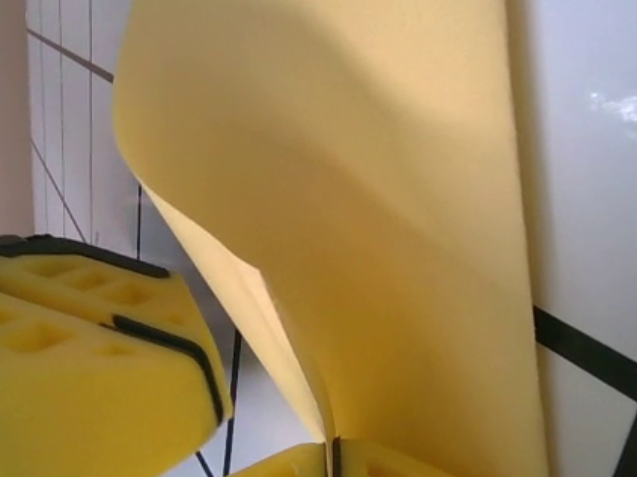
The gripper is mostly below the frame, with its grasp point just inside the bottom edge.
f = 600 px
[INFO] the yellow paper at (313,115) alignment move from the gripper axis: 0.1 in to the left and 1.9 in up
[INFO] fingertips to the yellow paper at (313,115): 2.3 in
